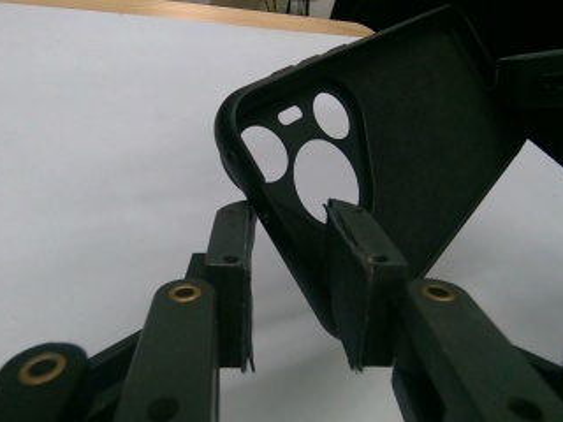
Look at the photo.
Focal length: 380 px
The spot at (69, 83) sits 25.9cm from the camera.
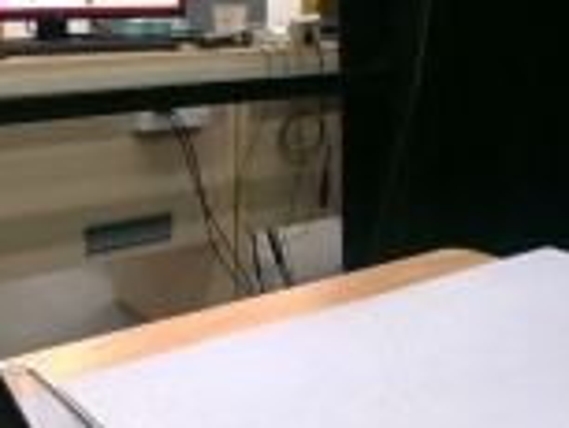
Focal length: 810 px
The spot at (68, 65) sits 151.4cm from the camera.
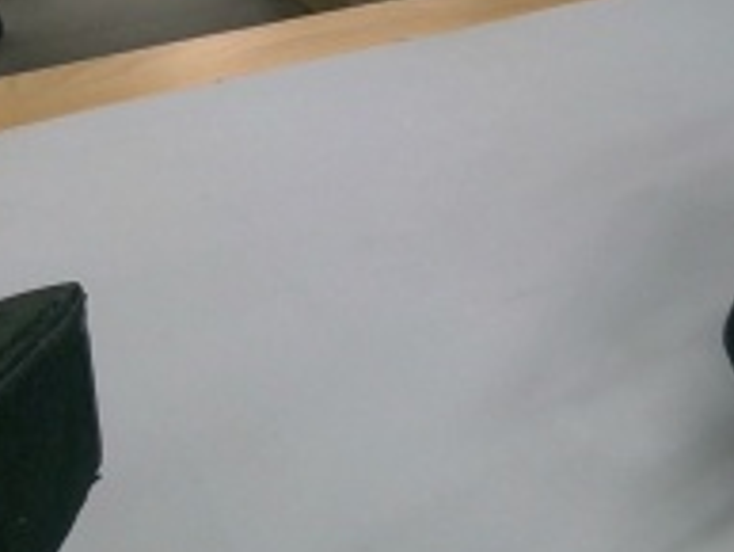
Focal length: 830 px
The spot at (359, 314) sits 32.0cm from the camera.
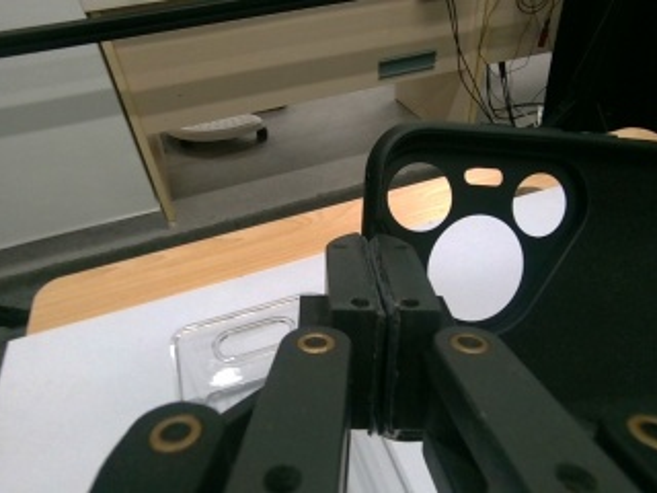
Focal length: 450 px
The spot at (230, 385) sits 33.2cm from the camera.
